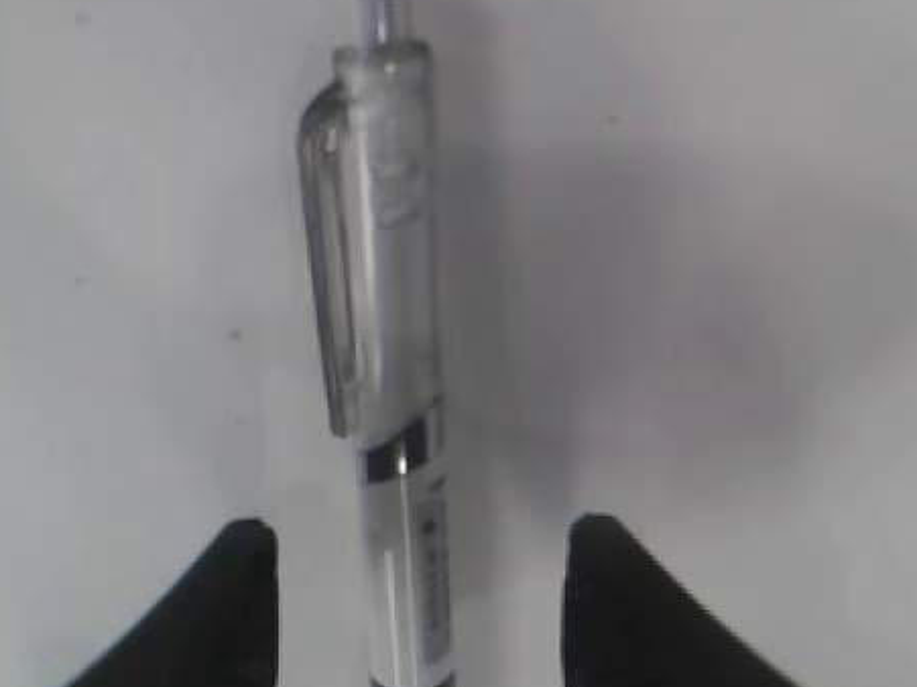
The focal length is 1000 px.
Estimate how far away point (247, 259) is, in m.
0.124
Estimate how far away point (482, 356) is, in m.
0.127
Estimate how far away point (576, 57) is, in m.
0.114
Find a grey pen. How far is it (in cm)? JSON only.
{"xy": [367, 127], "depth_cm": 11.3}
